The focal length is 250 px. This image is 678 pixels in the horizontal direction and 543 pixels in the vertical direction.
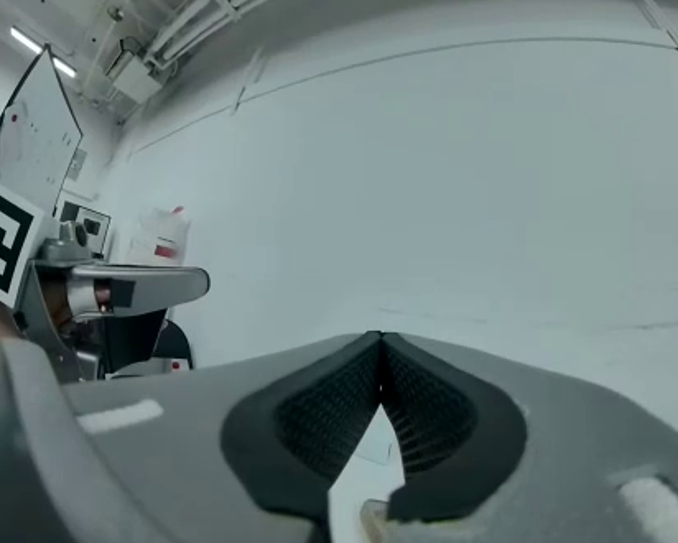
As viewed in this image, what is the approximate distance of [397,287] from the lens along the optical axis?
0.726 metres

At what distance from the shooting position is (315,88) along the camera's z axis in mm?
1025

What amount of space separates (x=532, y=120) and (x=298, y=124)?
0.975m

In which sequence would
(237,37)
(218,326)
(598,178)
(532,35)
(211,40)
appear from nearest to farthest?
(598,178), (532,35), (218,326), (237,37), (211,40)

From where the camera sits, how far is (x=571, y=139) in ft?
1.528

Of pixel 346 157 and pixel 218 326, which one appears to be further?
pixel 218 326

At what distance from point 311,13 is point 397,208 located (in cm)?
177.4

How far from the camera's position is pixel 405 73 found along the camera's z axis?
77.8cm

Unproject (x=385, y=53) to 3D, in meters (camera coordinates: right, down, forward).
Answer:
(0.180, -0.974, 0.835)

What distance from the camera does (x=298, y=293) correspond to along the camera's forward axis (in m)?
0.905

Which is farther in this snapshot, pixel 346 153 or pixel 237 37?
pixel 237 37

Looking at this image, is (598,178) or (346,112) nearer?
(598,178)

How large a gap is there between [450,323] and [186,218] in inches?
59.49

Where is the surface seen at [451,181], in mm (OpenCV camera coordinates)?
(338, -264, 662)

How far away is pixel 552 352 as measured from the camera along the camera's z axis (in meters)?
0.493

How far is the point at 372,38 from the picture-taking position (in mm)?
941

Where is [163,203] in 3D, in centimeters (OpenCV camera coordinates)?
(-131.4, -43.9, 165.9)

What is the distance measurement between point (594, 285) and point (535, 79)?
0.706m

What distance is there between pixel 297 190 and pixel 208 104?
1.490 metres

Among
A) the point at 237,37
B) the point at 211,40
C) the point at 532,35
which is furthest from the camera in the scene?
the point at 211,40

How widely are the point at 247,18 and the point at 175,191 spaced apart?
1.959 metres

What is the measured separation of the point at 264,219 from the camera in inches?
41.18

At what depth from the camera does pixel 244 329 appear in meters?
1.028
